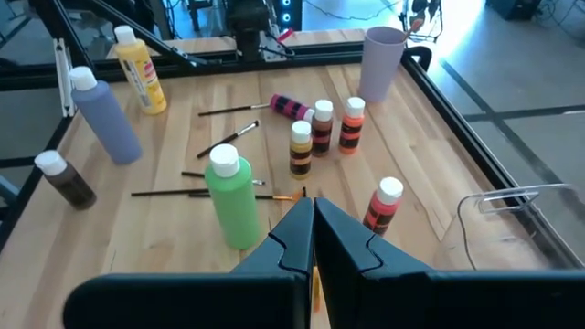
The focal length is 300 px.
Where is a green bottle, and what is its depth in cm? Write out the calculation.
Position in the image: (232, 201)
Edge pixels: (212, 199), (254, 193)
Size in the image = √((254 − 212)² + (199 − 193)²) = 42 px
Physical size ≈ 4.5 cm
Distance = focal length × physical size ÷ size in the image = 300 × 4.5 ÷ 42 = 32.1 cm
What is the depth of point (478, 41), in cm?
258.5
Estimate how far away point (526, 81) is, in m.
2.168
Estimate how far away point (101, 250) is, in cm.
39.7
